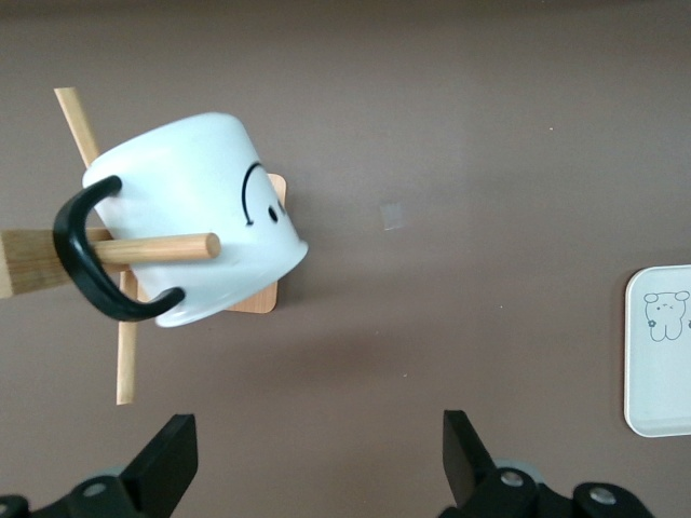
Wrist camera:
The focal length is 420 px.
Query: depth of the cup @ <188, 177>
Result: 20.2 centimetres
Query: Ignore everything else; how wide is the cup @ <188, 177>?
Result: 10.5 centimetres
